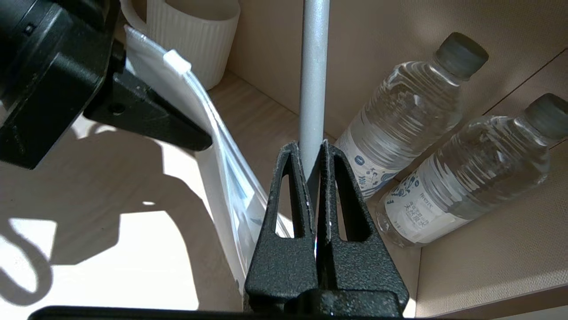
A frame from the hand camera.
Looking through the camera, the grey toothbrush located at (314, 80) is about 0.112 m away.
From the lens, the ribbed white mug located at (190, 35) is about 0.279 m away.
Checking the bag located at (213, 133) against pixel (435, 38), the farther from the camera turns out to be pixel (435, 38).
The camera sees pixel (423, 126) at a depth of 0.232 m.
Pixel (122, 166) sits 0.259 m from the camera.
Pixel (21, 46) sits 0.106 m from the camera.
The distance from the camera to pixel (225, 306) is 0.223 m.
